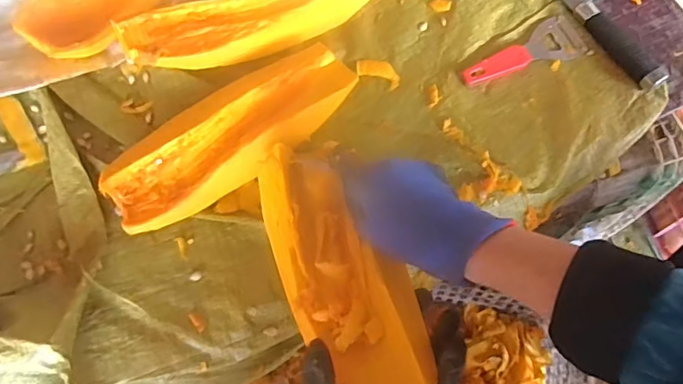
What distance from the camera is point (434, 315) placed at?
2.427ft

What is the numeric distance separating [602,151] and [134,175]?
481 millimetres

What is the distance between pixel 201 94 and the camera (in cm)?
58.4

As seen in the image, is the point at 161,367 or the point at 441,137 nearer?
the point at 161,367

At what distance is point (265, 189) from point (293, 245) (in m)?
0.061

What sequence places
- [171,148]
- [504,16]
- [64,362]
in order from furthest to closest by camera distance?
[504,16]
[171,148]
[64,362]

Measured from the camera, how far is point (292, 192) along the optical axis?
475 millimetres

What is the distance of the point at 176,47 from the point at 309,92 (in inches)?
6.10

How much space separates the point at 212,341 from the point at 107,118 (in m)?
0.269

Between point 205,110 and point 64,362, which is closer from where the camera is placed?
point 64,362

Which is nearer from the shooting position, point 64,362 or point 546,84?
point 64,362

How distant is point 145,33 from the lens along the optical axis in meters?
0.562

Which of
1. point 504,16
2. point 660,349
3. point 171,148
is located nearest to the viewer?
point 660,349

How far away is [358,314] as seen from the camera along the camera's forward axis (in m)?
0.427

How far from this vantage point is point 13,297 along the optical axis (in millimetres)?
514

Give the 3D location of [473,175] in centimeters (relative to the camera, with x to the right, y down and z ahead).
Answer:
(14.1, -1.7, 52.4)

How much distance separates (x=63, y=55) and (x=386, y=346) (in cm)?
47.0

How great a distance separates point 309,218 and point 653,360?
290 millimetres

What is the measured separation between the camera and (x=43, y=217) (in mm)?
544

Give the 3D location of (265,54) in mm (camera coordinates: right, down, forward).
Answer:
(-85, -157, 585)

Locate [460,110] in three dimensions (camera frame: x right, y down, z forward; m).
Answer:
(0.133, -0.092, 0.551)

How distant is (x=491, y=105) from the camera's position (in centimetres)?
55.0

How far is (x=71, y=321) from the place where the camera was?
47.0cm
